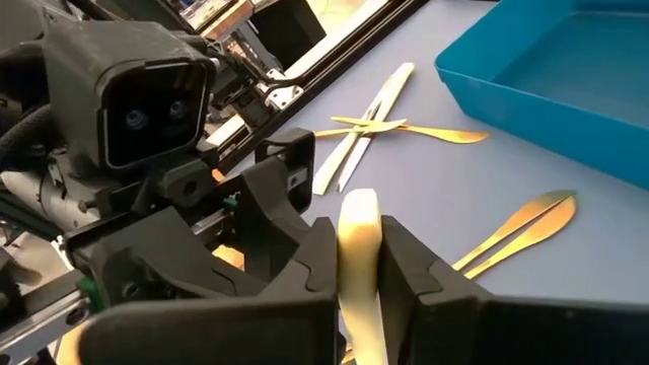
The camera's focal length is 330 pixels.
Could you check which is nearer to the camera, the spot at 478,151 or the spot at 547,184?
the spot at 547,184
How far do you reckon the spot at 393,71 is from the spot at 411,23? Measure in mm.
~123 mm
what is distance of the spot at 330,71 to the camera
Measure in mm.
~566 mm
